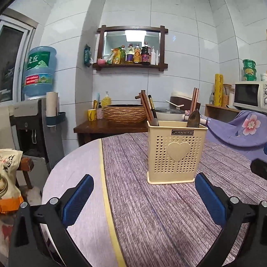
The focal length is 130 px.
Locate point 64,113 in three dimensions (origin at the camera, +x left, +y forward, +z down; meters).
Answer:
(0.534, 0.862, -0.158)

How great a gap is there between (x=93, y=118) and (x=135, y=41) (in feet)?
3.099

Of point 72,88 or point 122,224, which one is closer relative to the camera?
point 122,224

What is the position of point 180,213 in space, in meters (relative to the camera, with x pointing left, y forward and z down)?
(-0.093, 0.205, 0.162)

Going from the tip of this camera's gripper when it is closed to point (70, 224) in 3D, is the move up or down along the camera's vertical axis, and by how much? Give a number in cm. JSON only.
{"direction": "down", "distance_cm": 1.9}

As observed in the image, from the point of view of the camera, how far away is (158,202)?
0.241 metres

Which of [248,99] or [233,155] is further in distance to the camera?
[248,99]

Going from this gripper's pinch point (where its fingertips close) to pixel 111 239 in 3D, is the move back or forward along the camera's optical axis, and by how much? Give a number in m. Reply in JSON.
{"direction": "forward", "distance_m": 0.026}

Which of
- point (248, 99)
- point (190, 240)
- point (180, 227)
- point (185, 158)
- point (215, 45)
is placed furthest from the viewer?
point (215, 45)

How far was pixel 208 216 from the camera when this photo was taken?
181mm

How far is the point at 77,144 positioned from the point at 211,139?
104.9 cm

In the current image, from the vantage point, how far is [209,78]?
1.188m

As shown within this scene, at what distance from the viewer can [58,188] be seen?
26.7cm

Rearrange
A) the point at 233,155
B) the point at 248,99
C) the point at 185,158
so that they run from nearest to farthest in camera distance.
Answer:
the point at 185,158, the point at 233,155, the point at 248,99

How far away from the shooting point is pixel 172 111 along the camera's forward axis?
869mm

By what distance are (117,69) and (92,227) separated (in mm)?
1334

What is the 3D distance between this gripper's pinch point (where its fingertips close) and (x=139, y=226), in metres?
0.139

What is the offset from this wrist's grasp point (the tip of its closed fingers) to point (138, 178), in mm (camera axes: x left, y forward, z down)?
(-1, 207, 84)

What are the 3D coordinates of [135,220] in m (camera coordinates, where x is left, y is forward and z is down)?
(0.000, 0.196, 0.164)

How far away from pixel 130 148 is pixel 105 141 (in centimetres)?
12.5

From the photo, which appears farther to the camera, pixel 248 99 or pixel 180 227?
pixel 248 99

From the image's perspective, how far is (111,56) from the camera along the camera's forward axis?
3.559ft

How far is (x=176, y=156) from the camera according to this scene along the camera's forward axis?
280 millimetres

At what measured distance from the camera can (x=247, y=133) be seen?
58.8 cm

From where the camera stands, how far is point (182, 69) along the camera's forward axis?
3.877 feet

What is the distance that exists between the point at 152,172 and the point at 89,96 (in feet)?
3.710

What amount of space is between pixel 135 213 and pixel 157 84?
125.3cm
